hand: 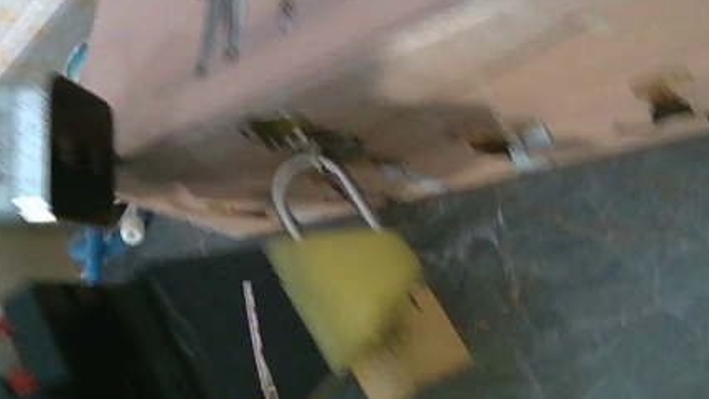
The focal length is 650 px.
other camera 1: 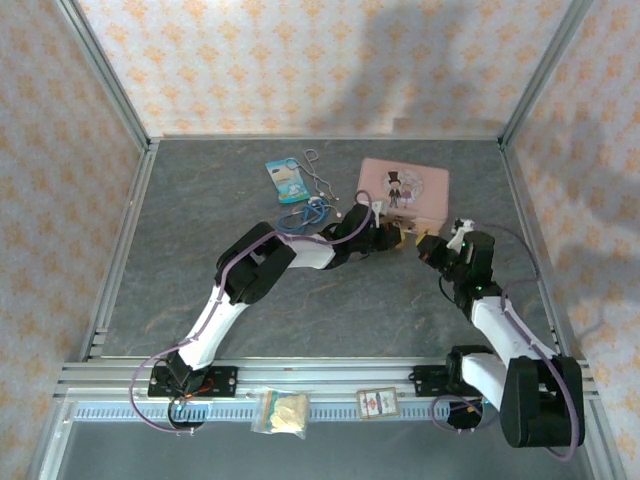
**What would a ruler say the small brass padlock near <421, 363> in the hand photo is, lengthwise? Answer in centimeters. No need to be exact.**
7 centimetres.

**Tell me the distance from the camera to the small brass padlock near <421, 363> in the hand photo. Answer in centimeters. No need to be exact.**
17 centimetres.

